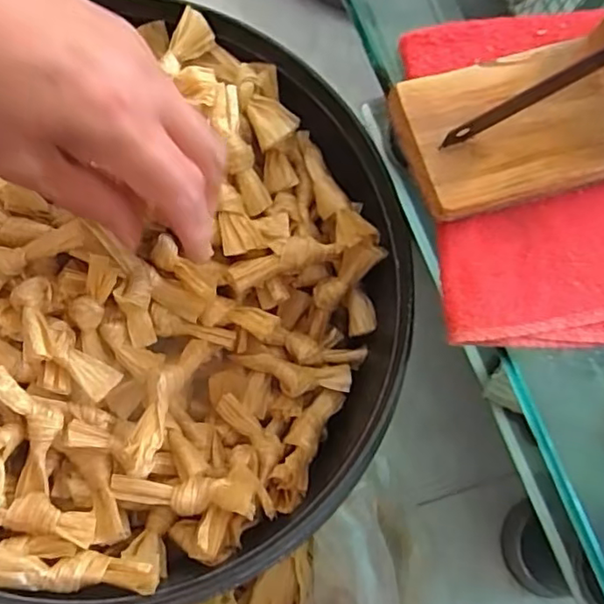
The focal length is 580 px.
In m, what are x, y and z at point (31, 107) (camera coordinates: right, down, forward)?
(-0.096, -0.068, 0.199)

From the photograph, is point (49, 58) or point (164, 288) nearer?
point (49, 58)

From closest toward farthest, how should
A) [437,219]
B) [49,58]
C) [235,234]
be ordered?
1. [49,58]
2. [437,219]
3. [235,234]

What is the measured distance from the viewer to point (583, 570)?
511mm

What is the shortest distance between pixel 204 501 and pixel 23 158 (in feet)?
0.569

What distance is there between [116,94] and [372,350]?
0.203 meters

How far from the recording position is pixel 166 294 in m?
0.309

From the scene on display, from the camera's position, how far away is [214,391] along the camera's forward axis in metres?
0.327

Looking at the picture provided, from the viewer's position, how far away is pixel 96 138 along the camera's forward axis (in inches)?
8.21

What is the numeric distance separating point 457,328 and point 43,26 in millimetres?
193

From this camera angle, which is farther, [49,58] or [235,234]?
[235,234]

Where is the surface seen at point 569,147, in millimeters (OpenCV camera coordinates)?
(107, -62, 262)

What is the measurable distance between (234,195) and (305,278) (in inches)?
2.60

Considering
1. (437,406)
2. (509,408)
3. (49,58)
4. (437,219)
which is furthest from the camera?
(437,406)

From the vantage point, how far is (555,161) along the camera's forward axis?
25.9 cm

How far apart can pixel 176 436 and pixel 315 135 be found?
0.623 ft

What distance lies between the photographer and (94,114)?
204 mm

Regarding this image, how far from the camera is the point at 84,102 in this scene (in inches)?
7.92

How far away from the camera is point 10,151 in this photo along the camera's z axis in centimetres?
21.0

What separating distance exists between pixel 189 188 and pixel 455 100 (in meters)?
0.117

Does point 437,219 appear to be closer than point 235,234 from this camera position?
Yes

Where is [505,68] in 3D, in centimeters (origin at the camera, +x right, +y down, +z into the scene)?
(8.3, -9.7, 26.7)

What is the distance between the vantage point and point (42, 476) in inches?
10.57
